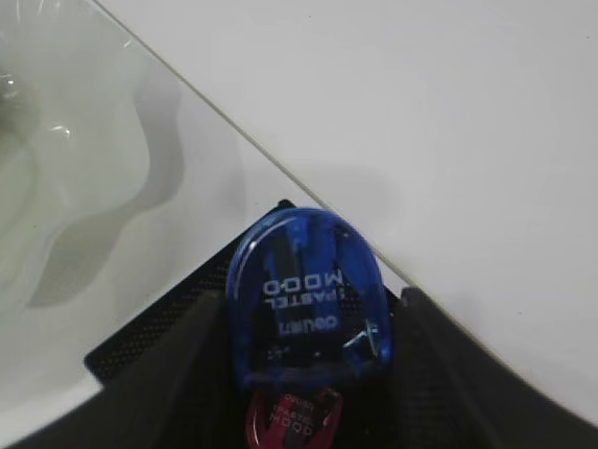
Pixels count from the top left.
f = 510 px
Question: What's the range from the camera to the blue pencil sharpener seen at (310, 300), in centimetres? No need to be exact. Write numbers in words.
Answer: eleven centimetres

Question: What's the range from the camera to the spot at (542, 260), in centimetres? No need to be exact. Write numbers in words.
Answer: twenty-eight centimetres

Question: What's the range from the camera to the spot at (475, 24), in centimetres? No need to be exact. Write numbers in words.
Answer: thirty-nine centimetres

Question: What's the range from the camera to the spot at (456, 17), in centimetres? No need to be exact. Write numbers in words.
Answer: thirty-nine centimetres

